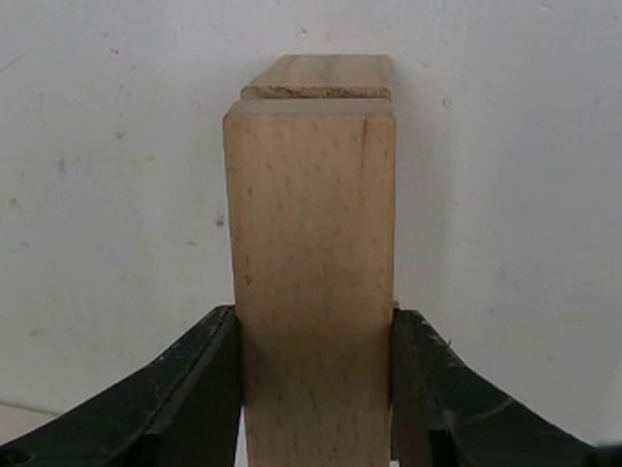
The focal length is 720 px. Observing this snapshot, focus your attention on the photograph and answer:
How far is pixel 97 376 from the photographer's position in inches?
9.33

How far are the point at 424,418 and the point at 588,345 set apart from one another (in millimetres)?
145

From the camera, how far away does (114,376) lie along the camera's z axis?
237mm

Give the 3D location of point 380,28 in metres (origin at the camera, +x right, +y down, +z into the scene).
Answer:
(0.018, -0.054, 0.190)

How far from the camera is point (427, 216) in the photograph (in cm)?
20.6

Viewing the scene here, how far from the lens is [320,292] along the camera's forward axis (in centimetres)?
13.4

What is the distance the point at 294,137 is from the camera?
12.4 centimetres

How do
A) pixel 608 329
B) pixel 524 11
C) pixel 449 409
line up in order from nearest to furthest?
pixel 449 409 → pixel 524 11 → pixel 608 329

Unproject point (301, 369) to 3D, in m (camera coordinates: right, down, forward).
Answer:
(-0.002, 0.027, 0.140)

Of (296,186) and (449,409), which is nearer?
(449,409)

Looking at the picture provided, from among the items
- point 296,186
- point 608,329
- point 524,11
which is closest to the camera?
point 296,186

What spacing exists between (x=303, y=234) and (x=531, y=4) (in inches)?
3.90

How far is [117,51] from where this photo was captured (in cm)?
19.9

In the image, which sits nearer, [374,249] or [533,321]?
[374,249]

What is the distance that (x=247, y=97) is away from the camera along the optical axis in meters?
0.140

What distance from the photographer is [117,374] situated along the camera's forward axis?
23.6cm

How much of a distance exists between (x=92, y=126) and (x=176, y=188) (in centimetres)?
2.9

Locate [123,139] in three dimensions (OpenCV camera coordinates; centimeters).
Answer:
(-5.4, -2.7, 20.8)

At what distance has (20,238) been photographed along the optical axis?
0.222 m

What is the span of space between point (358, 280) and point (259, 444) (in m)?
0.042

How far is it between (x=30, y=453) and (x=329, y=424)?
3.00 inches

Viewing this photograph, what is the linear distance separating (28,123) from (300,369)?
0.120 meters

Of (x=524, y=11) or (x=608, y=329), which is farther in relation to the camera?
(x=608, y=329)
